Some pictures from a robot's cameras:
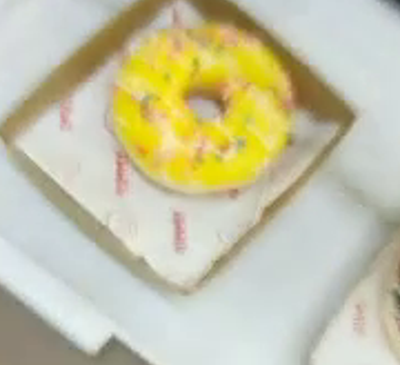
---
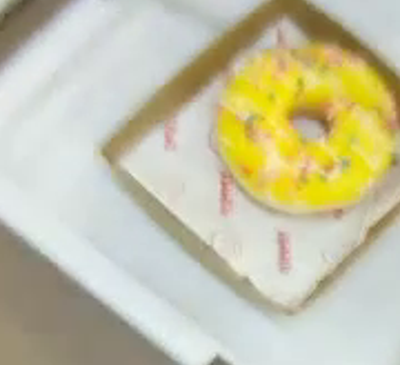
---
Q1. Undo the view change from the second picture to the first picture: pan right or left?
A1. Left

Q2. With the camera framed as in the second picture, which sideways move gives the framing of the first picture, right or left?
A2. Right

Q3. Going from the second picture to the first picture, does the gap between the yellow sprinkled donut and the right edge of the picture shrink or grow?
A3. Grow

